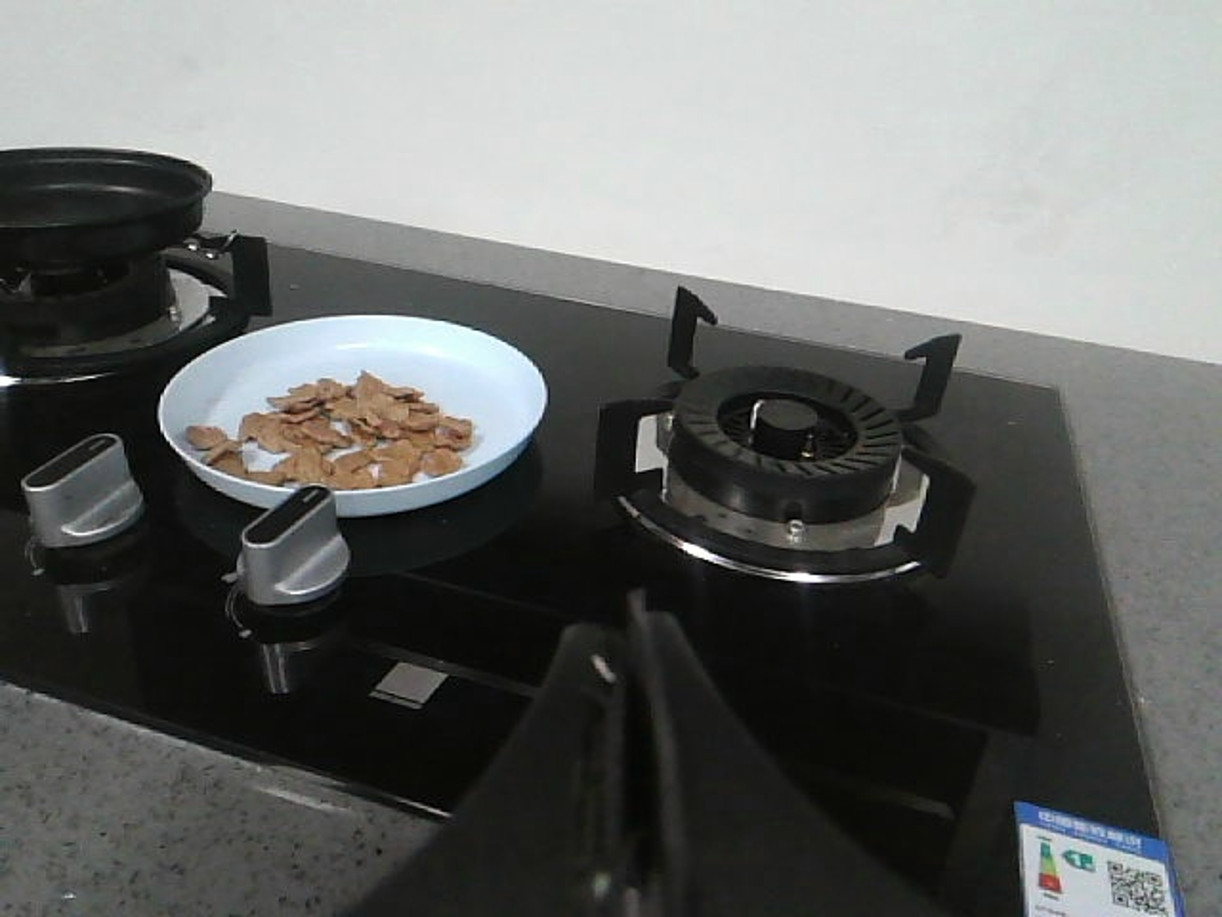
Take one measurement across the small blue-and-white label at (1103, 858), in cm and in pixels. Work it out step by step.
Actual size: about 4.9 cm
Edge pixels: (1018, 858), (1171, 858)
Apparent size = 1171 - 1018 = 153 px
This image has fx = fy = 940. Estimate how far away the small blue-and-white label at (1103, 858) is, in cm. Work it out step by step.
Distance from the camera = focal length * actual size / apparent size = 940 * 4.9 / 153 = 30.1 cm
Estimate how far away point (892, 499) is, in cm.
43.3
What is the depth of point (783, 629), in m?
0.370
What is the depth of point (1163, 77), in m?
0.588
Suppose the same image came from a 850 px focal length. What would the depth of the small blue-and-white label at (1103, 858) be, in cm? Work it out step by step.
Distance from the camera = focal length * actual size / apparent size = 850 * 4.9 / 153 = 27.2 cm
